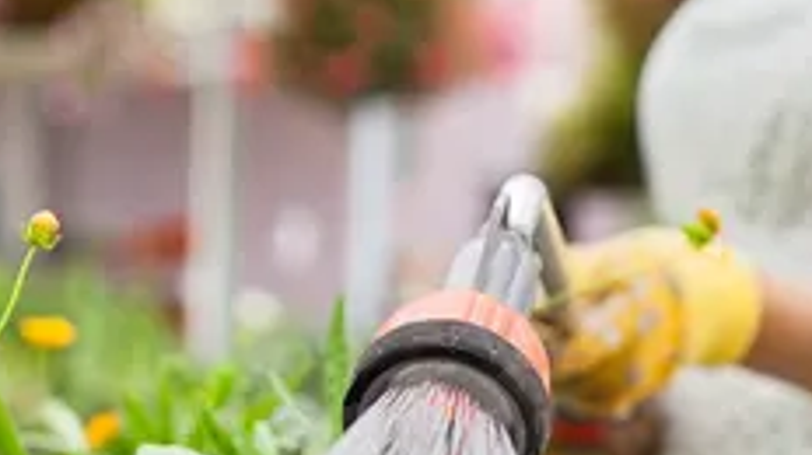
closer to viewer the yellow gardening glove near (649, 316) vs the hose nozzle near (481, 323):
The hose nozzle.
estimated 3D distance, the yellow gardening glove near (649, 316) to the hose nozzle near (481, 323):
40.8 cm.
